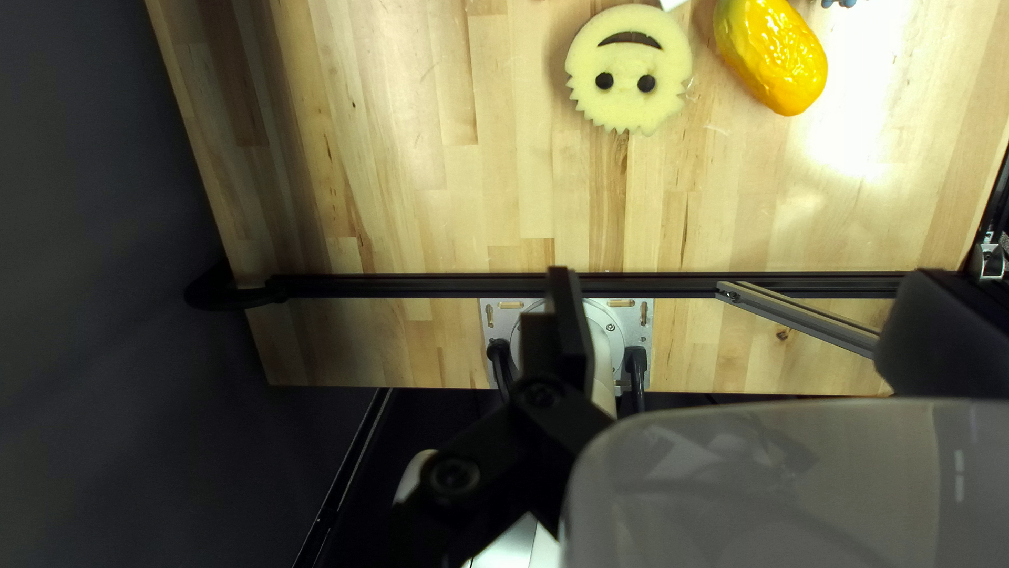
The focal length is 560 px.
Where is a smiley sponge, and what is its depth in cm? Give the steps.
Position in the image: (628, 52)
Edge pixels: (568, 53), (682, 82)
Span in the image = √((682 - 568)² + (82 - 53)²) = 118 px
Physical span ≈ 9.6 cm
Distance from the camera = focal length × physical span / span in the image = 560 × 9.6 / 118 = 45.6 cm
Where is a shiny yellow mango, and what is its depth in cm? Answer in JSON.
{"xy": [769, 44], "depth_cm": 42.8}
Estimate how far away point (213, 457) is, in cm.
64.8
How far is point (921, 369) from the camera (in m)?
0.14
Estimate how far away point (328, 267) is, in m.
0.62
